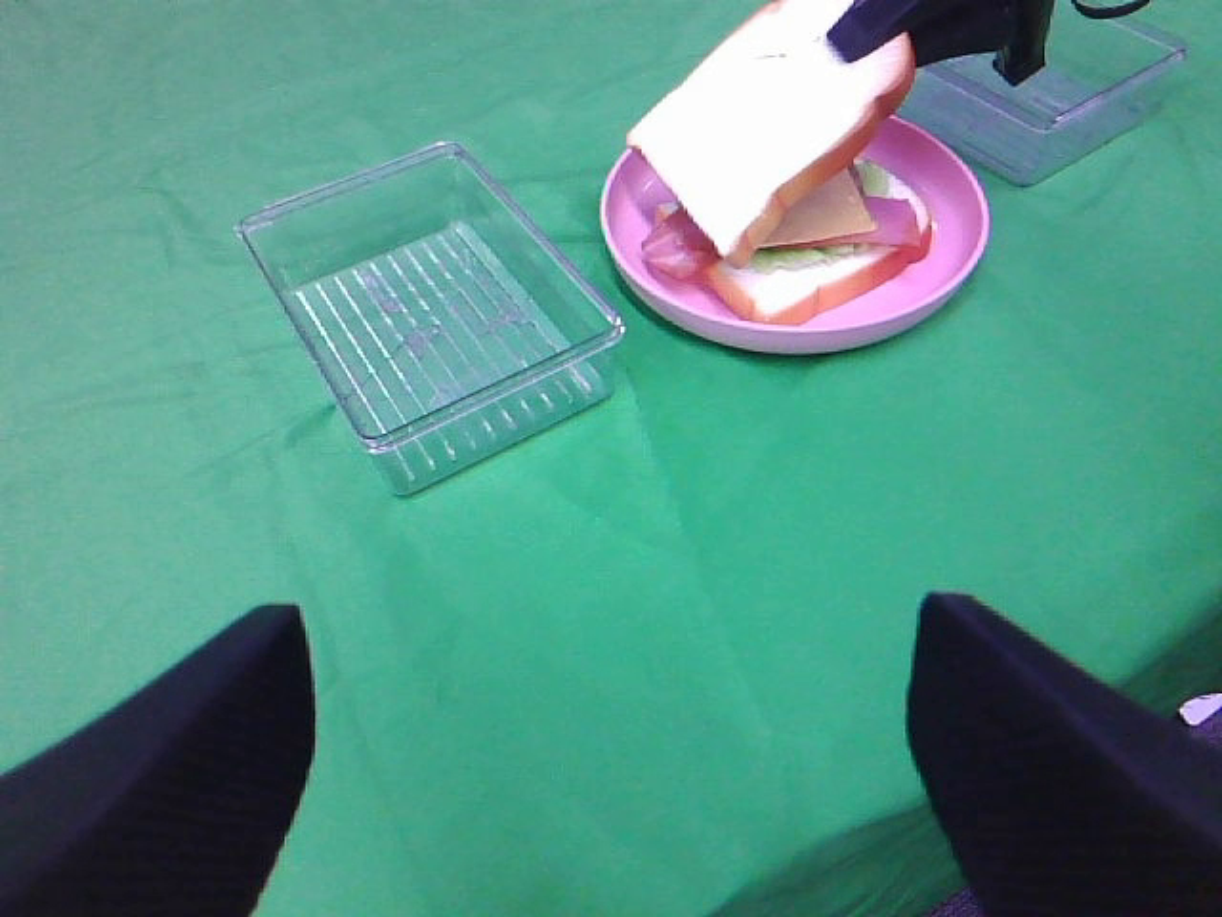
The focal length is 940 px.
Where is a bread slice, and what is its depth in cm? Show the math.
Location: (774, 115)
Opposite edges: (720, 46), (838, 171)
Apparent size = √((838 − 720)² + (171 − 46)²) = 172 px
True size ≈ 8.8 cm
Depth = focal length × true size ÷ apparent size = 940 × 8.8 ÷ 172 = 48.1 cm
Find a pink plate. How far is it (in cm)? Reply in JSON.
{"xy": [892, 306], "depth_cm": 50.0}
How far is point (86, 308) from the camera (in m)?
0.54
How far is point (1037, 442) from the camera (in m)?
0.45
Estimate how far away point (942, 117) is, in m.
0.60
